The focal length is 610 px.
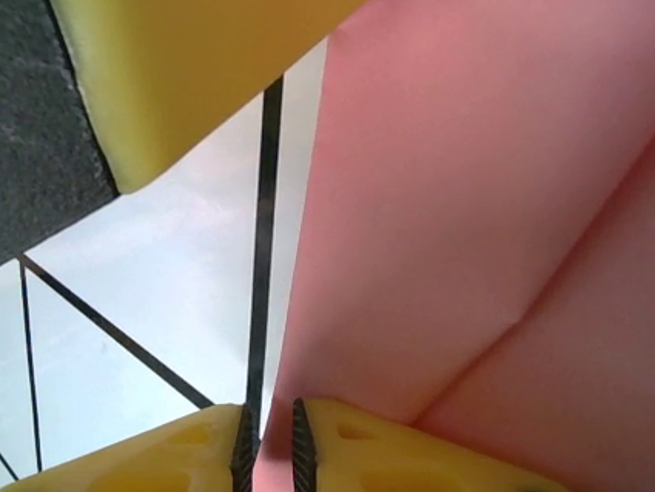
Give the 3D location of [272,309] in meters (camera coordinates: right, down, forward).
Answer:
(-0.009, 0.010, 0.100)

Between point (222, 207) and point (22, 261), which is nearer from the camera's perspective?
point (222, 207)

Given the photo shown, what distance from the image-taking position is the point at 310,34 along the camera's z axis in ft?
0.197

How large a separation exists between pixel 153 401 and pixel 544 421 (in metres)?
0.090

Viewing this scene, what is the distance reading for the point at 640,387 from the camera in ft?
0.212

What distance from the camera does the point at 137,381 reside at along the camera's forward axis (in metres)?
0.137

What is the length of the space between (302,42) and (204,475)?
4.8cm

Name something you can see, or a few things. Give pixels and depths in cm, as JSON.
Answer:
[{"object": "paper", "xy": [541, 139], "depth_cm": 6.5}]

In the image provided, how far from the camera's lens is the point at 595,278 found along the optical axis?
0.065 m

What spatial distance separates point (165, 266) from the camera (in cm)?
11.8

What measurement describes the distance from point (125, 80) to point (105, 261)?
0.313 feet

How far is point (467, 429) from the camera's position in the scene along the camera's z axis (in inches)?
3.15

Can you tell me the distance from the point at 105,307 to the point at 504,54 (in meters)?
0.109

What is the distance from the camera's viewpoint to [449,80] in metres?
0.070

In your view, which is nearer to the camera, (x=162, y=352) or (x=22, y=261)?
(x=162, y=352)

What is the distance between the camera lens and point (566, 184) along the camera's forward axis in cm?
6.4

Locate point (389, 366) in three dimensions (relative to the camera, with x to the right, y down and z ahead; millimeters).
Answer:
(8, 16, 86)

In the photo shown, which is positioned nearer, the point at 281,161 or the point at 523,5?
the point at 523,5
